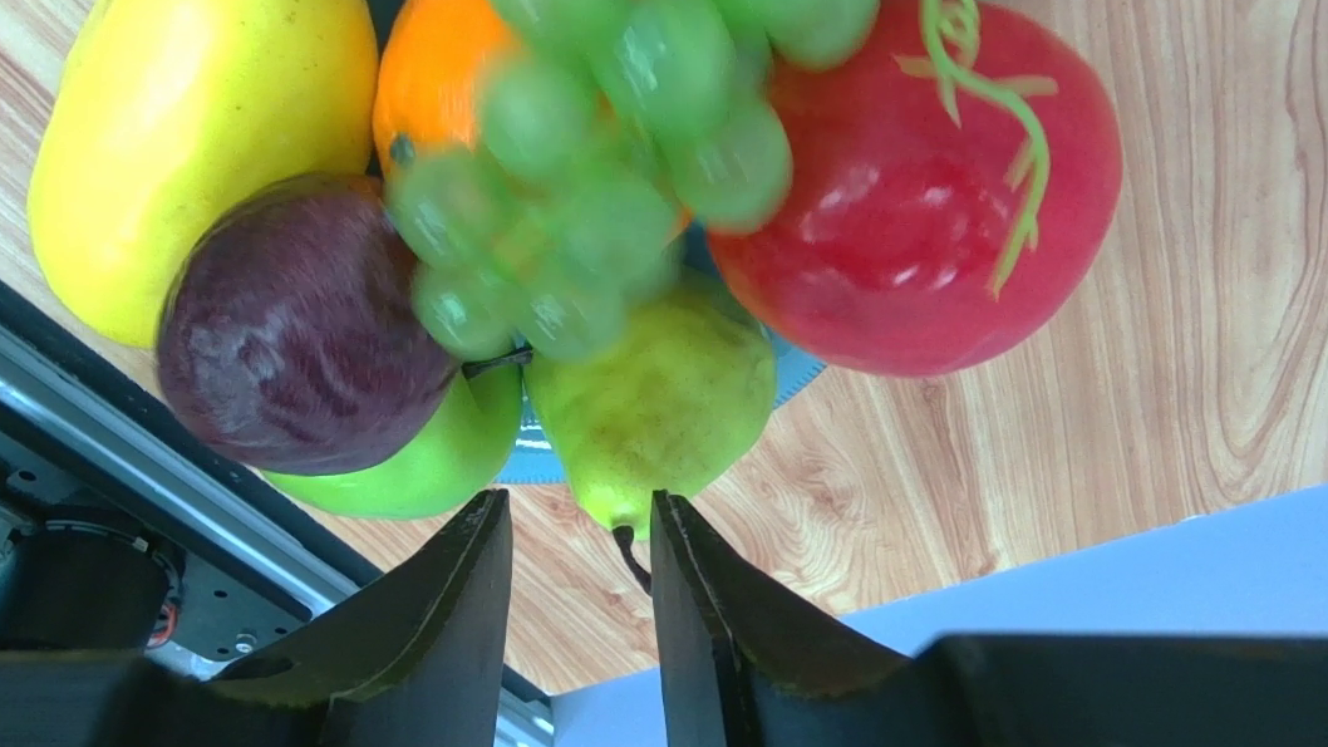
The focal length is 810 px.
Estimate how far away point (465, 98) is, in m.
0.149
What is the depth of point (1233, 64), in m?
0.221
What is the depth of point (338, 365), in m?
0.146
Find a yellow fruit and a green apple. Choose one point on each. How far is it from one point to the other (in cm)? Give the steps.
Yellow fruit: pixel (215, 97), depth ≈ 15.3 cm
Green apple: pixel (448, 461), depth ≈ 20.6 cm
Offset in the image plane ≈ 8.1 cm
Depth offset = 20.6 - 15.3 = 5.3 cm
Straight-line distance = √(offset in the image plane² + depth offset²) = √(8.1² + 5.3²) = 9.7 cm
